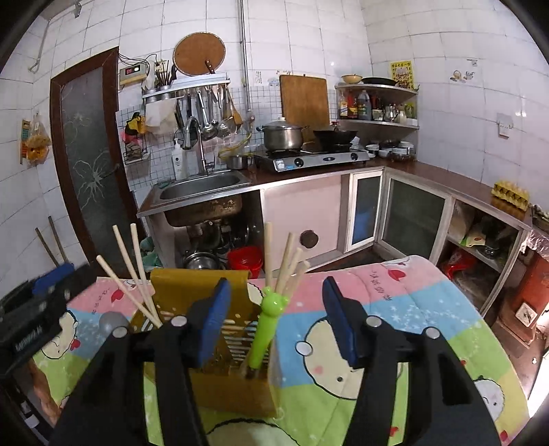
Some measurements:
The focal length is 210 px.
Input: Please tell me the depth of the surface at [96, 242] as seen from the camera. Round it. Use a full sentence.
Output: Measured from the camera, the surface at [96, 242] is 4 ft away.
Input: Who's closer to the camera, the surface at [108, 147] or the surface at [406, 84]? Use a full sentence.
Output: For the surface at [108, 147] versus the surface at [406, 84], closer to the camera is the surface at [108, 147].
Input: Next: the surface at [418, 181] or the surface at [242, 228], which is closer to the camera? Use a full sentence.
Output: Of the surface at [418, 181] and the surface at [242, 228], nearest the camera position is the surface at [418, 181].
Input: distance between the surface at [394, 202] and the surface at [406, 84]? Round it. Use a full sentence.
Output: The direct distance between the surface at [394, 202] and the surface at [406, 84] works out to 4 ft.
Input: distance camera the surface at [394, 202]
Round it. Use a full sentence.
Output: The distance from the camera to the surface at [394, 202] is 4 ft.
Input: Compute the depth of the surface at [98, 174] in camera coordinates. Round it. Use a full sentence.
Output: The camera sees the surface at [98, 174] at a depth of 4 ft.
